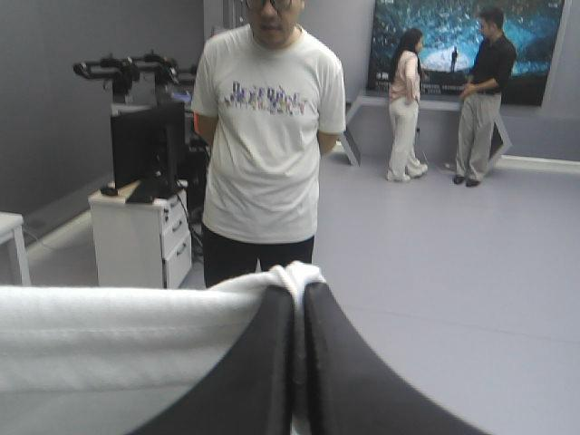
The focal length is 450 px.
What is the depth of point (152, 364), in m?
0.128
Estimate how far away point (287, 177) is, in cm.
145.5
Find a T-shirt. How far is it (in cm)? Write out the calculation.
Pixel: (273, 99)
Endpoints: (268, 50), (268, 243)
Apparent size = 243 − 50 = 193 px
Physical size ≈ 63.6 cm
Distance = focal length × physical size / apparent size = 450 × 63.6 / 193 = 148.3 cm
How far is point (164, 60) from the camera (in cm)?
337.1
